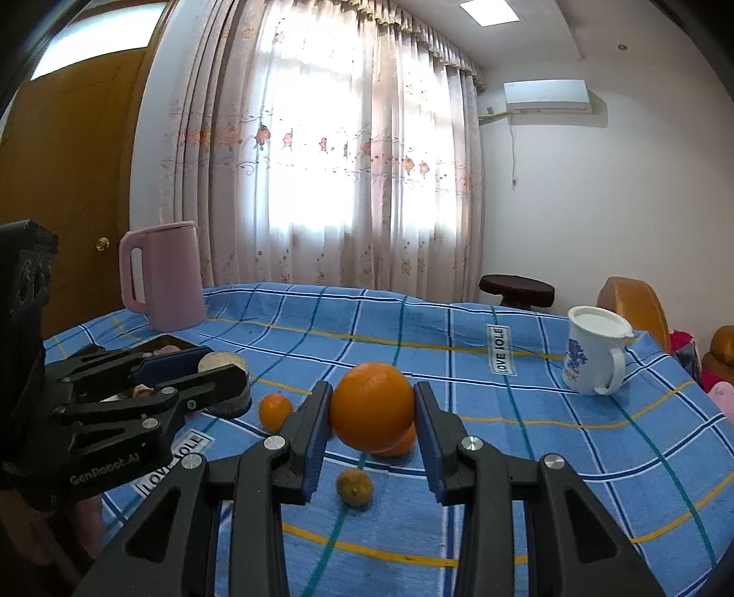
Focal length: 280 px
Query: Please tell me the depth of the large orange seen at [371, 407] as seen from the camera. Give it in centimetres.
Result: Roughly 10.3 cm from the viewpoint.
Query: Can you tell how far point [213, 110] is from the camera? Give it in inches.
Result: Looks like 32.5 in.
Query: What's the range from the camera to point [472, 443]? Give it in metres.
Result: It's 0.076 m away.
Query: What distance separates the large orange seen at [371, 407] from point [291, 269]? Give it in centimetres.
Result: Close to 129.2 cm.
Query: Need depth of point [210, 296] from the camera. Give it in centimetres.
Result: Roughly 58.2 cm from the viewpoint.
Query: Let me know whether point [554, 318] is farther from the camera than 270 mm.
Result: Yes.
